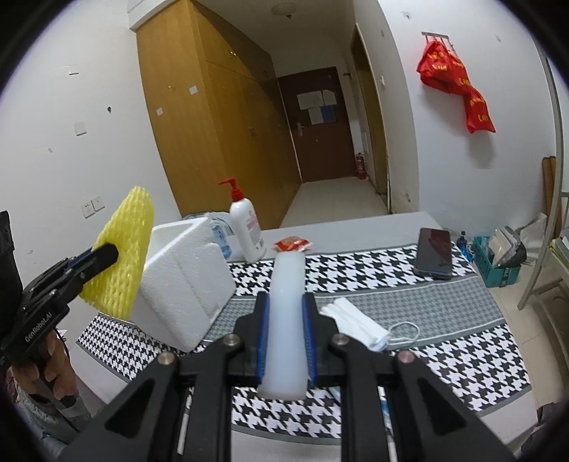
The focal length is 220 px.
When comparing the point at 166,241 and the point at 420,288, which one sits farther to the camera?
the point at 166,241

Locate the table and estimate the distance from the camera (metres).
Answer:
(409,220), 0.503 metres

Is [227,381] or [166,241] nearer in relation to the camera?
[227,381]

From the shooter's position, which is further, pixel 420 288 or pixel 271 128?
pixel 271 128

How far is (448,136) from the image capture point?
923 millimetres

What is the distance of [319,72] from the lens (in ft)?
9.40

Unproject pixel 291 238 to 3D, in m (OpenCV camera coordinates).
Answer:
(0.016, -0.009, 0.524)

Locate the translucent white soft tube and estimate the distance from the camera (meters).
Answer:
(288, 284), 0.132 meters

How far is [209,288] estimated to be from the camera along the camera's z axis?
0.35m

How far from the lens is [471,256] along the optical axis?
1.09 meters

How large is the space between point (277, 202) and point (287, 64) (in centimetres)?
266.7

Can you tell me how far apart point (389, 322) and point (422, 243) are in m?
0.21

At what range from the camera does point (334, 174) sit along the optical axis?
149.47 inches

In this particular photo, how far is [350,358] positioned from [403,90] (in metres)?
1.48

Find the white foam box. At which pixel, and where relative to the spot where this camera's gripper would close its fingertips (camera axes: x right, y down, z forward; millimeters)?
(185, 281), offset (-153, 24, 177)

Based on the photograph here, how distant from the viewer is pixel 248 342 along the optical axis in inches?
3.22

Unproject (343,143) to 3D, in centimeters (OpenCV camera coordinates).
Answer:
(102.6, -173.4, 346.4)

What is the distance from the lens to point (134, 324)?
39.3cm

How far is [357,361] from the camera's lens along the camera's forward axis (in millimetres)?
66

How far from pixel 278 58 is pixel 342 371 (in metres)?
4.30
